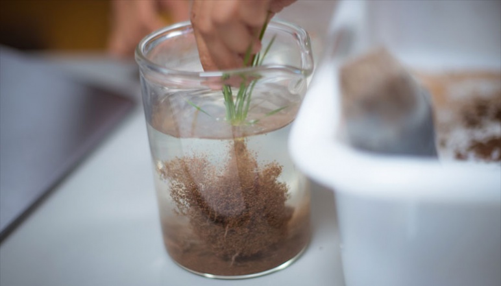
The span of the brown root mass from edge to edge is 8 cm.
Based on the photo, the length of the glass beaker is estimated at 17 cm.
